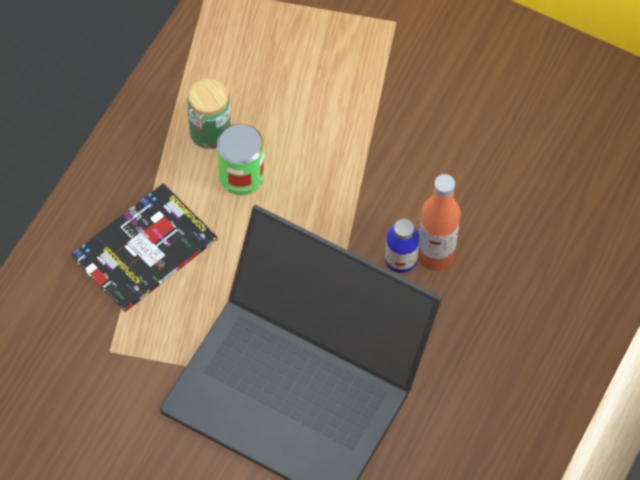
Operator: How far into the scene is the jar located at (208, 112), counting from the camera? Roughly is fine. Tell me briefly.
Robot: Roughly 3.5 m.
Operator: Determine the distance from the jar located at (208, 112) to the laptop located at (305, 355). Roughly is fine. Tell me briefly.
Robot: Close to 0.4 m.
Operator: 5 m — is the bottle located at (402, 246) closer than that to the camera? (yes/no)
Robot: Yes.
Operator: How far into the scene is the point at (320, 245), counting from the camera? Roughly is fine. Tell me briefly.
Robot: Roughly 3.3 m.
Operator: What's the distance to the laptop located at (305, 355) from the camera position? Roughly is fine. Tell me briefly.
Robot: Maybe 3.4 m.
